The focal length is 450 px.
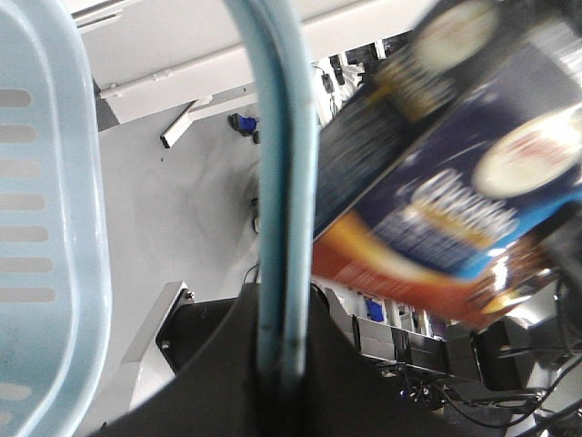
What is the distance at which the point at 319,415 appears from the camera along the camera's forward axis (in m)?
0.068

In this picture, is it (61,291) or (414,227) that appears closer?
(414,227)

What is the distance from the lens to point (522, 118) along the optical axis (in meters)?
0.157

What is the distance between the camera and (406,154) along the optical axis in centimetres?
16.6

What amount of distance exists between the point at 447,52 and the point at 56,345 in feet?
0.779

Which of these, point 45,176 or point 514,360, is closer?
point 45,176

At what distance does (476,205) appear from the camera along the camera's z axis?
0.745ft

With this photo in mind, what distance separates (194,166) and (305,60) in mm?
2000

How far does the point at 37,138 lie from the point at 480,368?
49.5 cm

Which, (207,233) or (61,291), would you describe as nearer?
(61,291)

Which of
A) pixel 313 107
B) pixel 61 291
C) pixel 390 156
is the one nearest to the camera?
pixel 313 107

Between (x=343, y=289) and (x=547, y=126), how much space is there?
0.351 ft

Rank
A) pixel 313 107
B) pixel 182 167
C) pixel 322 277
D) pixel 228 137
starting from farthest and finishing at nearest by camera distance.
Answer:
1. pixel 228 137
2. pixel 182 167
3. pixel 322 277
4. pixel 313 107

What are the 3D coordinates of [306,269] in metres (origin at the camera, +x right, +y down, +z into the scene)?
(0.005, 0.013, 0.087)

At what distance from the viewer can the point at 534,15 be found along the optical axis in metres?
0.145

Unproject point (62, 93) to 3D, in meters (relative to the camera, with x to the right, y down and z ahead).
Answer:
(-0.109, -0.053, 0.224)

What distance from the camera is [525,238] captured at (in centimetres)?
19.7

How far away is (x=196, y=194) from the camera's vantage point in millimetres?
2020

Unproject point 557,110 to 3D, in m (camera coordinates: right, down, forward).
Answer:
(0.097, -0.031, 0.156)

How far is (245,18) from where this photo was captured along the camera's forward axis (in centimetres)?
7.7

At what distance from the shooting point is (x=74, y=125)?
0.230 m

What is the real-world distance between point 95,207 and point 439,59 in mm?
184

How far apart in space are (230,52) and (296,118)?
1.251 m
